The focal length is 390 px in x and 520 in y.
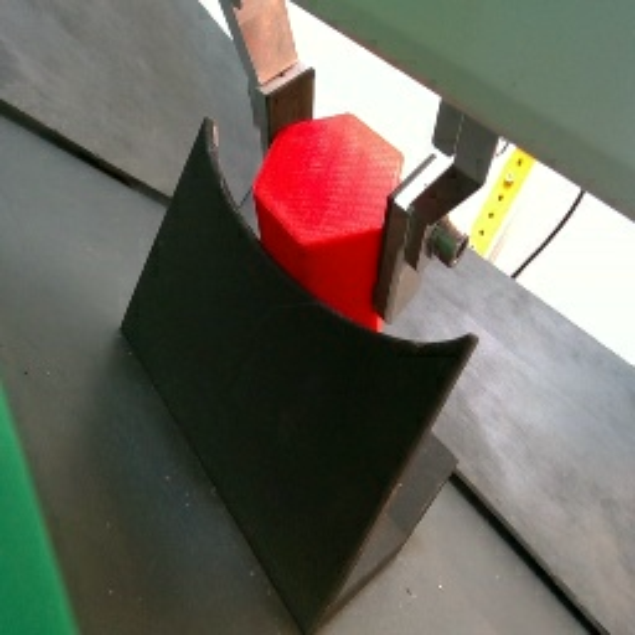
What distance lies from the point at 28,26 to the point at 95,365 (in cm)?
27.4

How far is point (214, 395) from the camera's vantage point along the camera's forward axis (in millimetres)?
132

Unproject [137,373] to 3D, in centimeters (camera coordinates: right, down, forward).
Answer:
(-6.5, 1.5, 14.6)

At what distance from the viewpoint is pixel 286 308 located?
0.121 m

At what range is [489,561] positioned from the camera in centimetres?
22.7

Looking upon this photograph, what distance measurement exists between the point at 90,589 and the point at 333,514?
5.8 cm

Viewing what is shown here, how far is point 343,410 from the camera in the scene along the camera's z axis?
107 millimetres

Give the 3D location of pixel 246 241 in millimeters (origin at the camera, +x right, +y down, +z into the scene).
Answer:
(-22, -20, 132)

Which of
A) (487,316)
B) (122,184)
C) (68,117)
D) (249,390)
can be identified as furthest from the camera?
(487,316)

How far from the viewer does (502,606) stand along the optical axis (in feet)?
0.633

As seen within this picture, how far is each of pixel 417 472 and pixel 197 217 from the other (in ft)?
0.423

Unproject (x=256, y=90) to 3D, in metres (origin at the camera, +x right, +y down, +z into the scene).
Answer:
(-0.018, -0.058, 0.130)

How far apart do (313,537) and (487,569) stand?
15.9 cm

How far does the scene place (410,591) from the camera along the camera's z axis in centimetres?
15.1

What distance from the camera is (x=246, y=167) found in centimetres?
49.4

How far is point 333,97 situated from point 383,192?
64.0cm

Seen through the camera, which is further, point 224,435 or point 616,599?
point 616,599

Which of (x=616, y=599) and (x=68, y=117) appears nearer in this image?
(x=616, y=599)

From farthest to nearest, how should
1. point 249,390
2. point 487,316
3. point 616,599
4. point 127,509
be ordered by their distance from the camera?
1. point 487,316
2. point 616,599
3. point 249,390
4. point 127,509

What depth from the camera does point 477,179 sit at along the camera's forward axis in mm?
95

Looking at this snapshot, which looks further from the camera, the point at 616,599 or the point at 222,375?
the point at 616,599

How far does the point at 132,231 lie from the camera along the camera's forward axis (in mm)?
268

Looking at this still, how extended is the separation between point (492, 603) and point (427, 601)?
57mm
